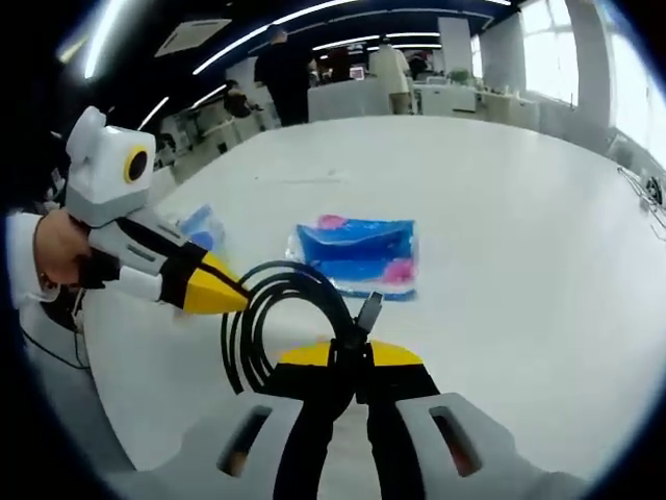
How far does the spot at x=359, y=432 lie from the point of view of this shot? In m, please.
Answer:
0.110
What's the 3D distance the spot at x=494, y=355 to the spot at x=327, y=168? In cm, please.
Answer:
42.3
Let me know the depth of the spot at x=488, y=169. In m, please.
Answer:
0.337
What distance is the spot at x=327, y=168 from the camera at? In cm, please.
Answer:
43.6
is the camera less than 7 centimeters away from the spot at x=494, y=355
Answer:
No.
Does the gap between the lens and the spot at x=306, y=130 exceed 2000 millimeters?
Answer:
No.
